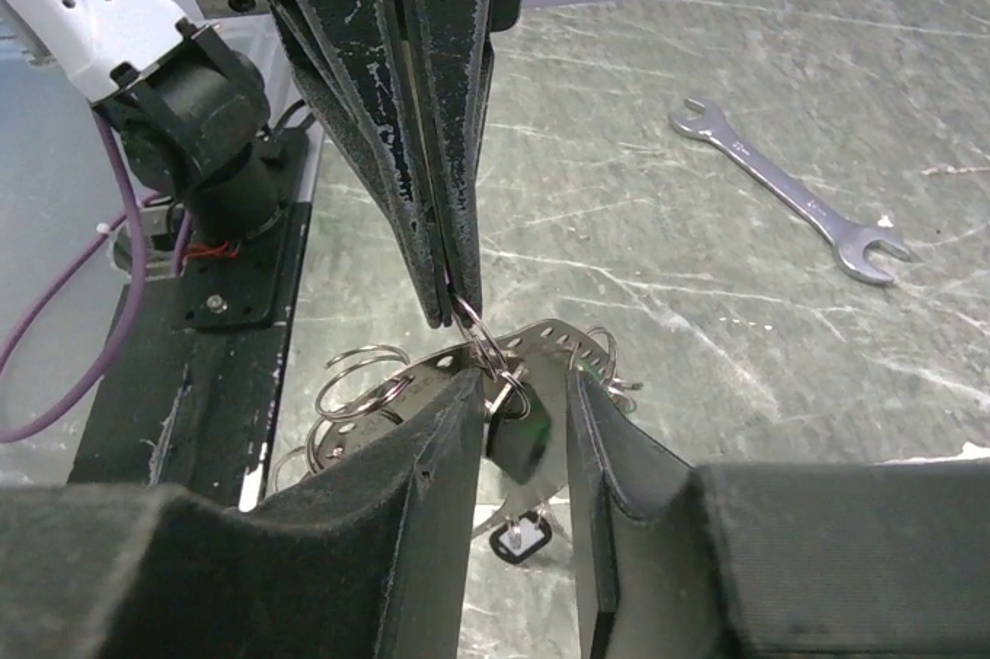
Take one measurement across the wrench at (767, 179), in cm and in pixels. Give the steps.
Real size: about 19.7 cm
Edges: (671, 112), (868, 249)
Apparent size = sqrt((868 - 671)^2 + (249 - 112)^2) = 240 px
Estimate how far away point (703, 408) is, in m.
0.39
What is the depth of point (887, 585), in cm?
3.0
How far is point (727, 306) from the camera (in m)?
0.43
